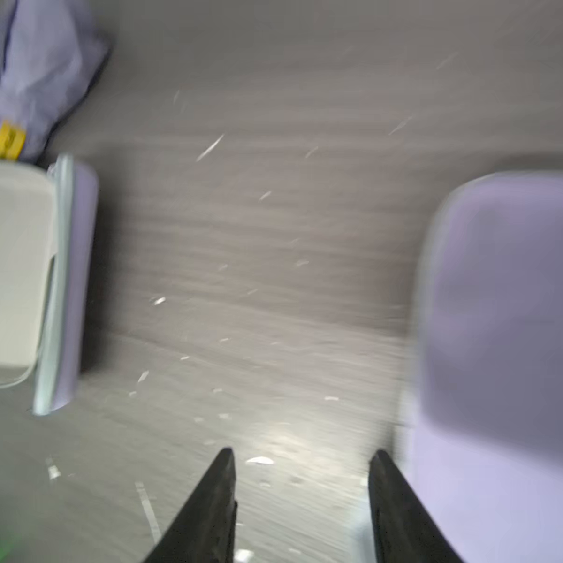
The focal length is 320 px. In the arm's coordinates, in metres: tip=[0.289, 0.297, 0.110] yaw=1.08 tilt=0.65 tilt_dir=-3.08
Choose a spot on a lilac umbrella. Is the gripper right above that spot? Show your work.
Lilac umbrella: at (25, 82)
Spot straight below the gripper: (377, 390)
Error right in the image ≈ -0.261 m
Error up in the image ≈ 0.209 m
Image right, in the arm's axes = (cos(yaw), sin(yaw)) = (cos(1.08), sin(1.08)) = (0.471, 0.882)
Image up, in the arm's axes = (-sin(yaw), cos(yaw)) = (-0.882, 0.471)
Move = error right × image right + error up × image up = -0.261 × (0.471, 0.882) + 0.209 × (-0.882, 0.471) = (-0.307, -0.132) m
Goal = tip + move = (0.289, 0.297) + (-0.307, -0.132) = (-0.018, 0.165) m
Distance to move = √((-0.307)² + (-0.132)²) = 0.334 m
Lined up (within 0.02 m)? 0.334 ≥ 0.02, so no
